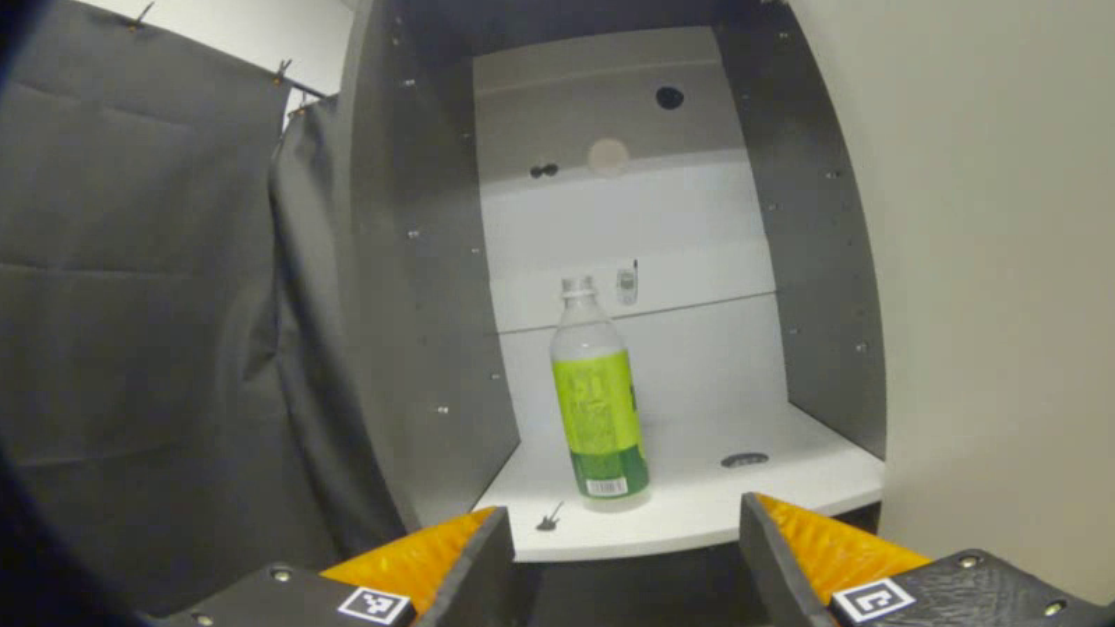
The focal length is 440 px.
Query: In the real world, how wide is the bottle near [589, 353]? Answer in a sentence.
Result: Side to side, the width of the bottle near [589, 353] is about 0.058 metres.
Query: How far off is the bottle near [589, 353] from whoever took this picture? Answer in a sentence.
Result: As far as I can tell, the bottle near [589, 353] is 0.333 metres from the camera.
